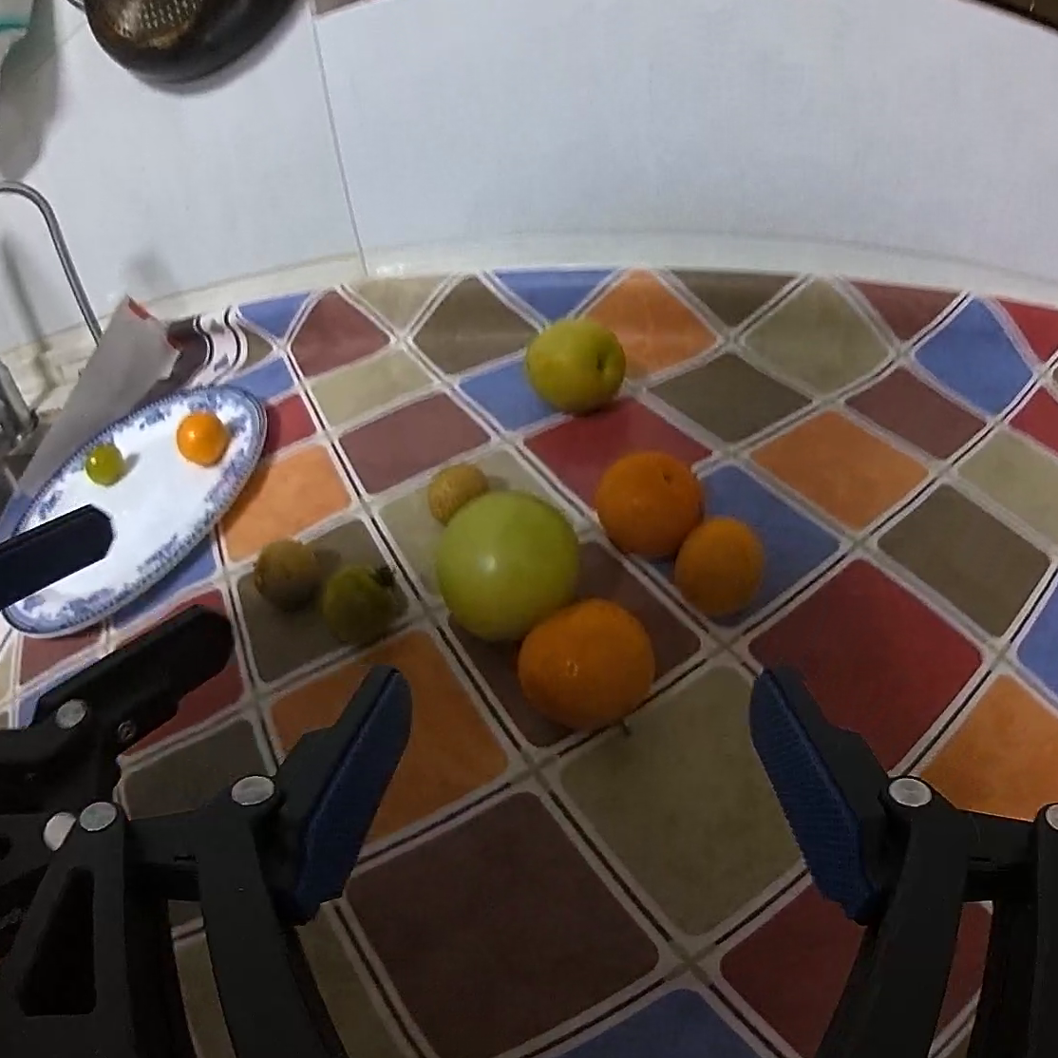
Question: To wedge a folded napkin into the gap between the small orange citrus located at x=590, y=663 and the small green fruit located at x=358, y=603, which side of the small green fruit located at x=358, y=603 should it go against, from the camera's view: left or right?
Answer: right

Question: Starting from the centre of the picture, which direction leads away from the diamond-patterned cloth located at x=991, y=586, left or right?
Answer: left

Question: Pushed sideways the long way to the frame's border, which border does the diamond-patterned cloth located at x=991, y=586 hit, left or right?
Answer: left

